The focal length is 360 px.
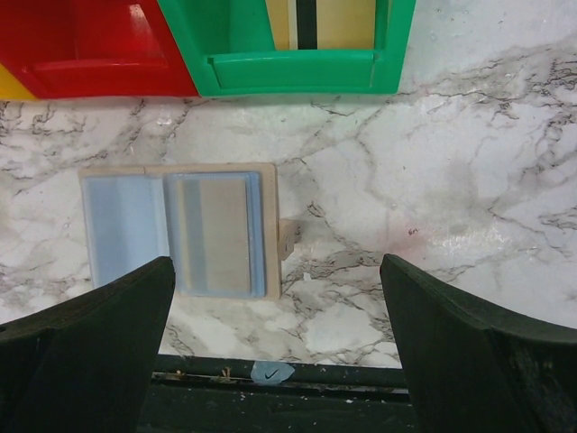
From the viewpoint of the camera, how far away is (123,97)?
0.265 meters

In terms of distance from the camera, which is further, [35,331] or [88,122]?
[88,122]

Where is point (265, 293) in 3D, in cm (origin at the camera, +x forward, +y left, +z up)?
(27.0, 1.9, -5.7)

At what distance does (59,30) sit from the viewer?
0.245 meters

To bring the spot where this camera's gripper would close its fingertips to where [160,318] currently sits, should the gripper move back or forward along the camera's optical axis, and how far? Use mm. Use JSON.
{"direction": "back", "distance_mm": 19}

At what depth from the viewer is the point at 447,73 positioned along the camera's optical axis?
0.223m

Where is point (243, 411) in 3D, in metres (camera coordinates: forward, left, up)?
(0.302, 0.041, -0.166)

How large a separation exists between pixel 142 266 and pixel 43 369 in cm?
6.0

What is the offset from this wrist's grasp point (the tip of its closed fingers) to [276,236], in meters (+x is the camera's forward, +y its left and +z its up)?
(0.111, 0.005, 0.006)

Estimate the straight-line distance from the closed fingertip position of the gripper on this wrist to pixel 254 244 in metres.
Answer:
0.114

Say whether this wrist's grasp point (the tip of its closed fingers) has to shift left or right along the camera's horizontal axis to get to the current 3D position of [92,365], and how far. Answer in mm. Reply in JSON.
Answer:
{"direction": "left", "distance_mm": 43}

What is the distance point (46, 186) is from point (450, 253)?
1.056ft

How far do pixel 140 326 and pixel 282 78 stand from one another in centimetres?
15.2

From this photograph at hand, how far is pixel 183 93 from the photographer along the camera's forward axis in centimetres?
22.0

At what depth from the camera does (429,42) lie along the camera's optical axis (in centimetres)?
22.1

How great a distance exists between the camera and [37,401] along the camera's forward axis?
6.8 cm

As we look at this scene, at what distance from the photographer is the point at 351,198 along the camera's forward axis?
249mm

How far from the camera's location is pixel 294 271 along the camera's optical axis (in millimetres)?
267

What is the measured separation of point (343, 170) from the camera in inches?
9.68

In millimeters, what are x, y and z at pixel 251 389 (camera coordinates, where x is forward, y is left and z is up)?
(303, 34, -147)

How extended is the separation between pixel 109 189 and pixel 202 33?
0.147m

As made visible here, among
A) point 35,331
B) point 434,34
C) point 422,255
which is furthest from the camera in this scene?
point 422,255

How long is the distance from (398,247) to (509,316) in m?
0.169

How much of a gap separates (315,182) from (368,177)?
0.036 m

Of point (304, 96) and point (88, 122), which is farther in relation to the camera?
point (88, 122)

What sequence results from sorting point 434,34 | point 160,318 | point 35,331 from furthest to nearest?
point 434,34, point 160,318, point 35,331

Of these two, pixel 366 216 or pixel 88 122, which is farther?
pixel 88 122
